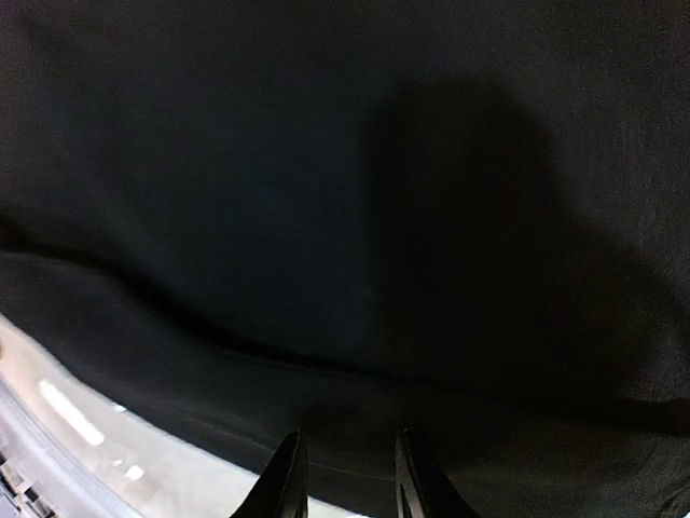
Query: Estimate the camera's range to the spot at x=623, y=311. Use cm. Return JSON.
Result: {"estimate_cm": 7.3}
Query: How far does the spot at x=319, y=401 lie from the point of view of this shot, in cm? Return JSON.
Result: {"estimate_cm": 10.4}
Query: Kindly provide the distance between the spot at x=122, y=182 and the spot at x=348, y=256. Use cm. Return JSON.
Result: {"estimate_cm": 7.6}
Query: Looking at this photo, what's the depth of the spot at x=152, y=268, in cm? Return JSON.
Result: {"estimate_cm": 10.9}
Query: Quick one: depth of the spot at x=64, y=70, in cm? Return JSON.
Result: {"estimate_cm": 9.2}
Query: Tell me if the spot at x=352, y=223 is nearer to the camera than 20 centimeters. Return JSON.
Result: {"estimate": true}
